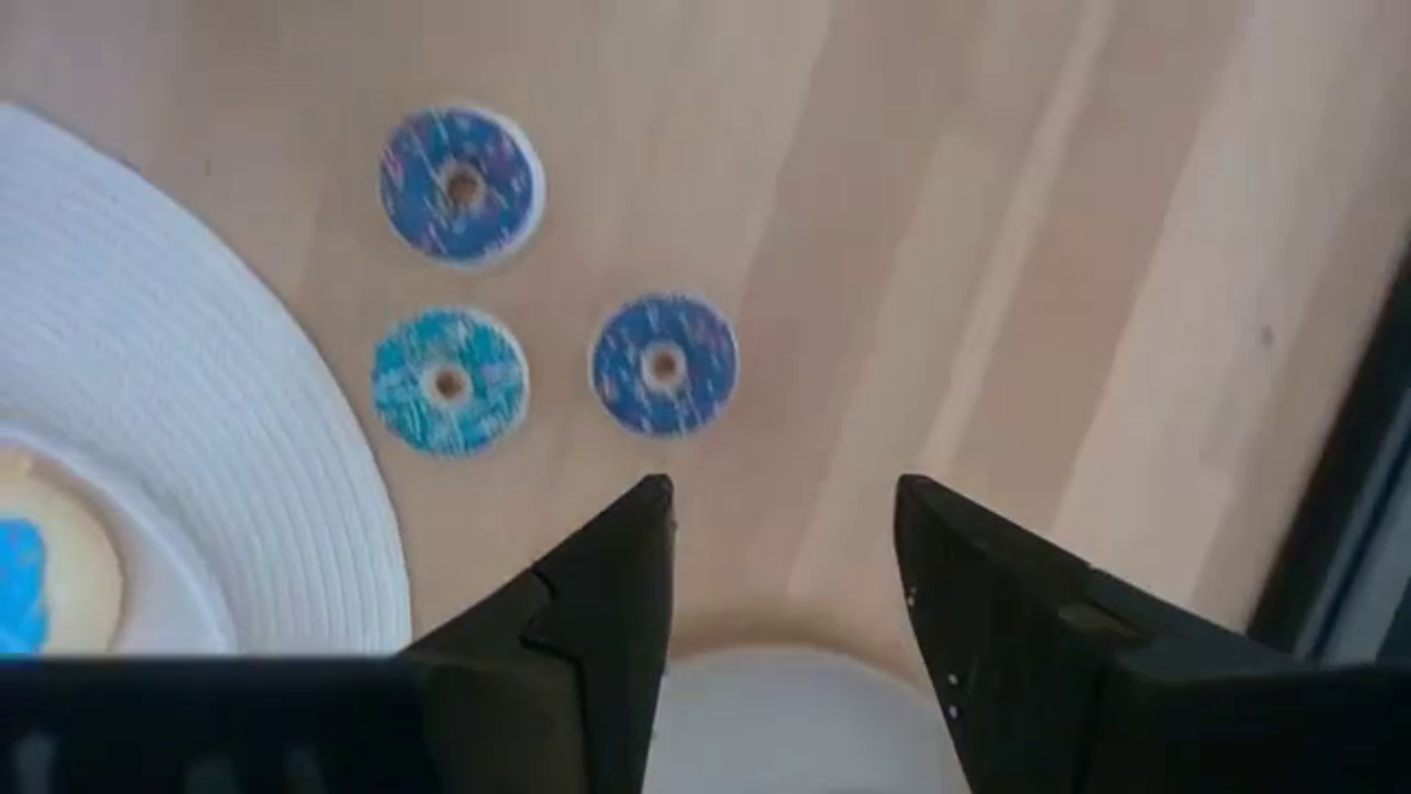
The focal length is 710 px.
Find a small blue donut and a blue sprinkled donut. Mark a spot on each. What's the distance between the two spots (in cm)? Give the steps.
Small blue donut: pixel (664, 362), depth ≈ 23.5 cm
Blue sprinkled donut: pixel (448, 360), depth ≈ 22.5 cm
Difference in the image plane ≈ 6.8 cm
Depth difference = 23.5 - 22.5 = 1.0 cm
Total distance = sqrt(difference in the image plane^2 + depth difference^2) = sqrt(6.8^2 + 1.0^2) = 6.9 cm
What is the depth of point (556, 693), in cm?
6.2
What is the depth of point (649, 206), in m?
0.237
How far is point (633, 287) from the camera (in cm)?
24.0
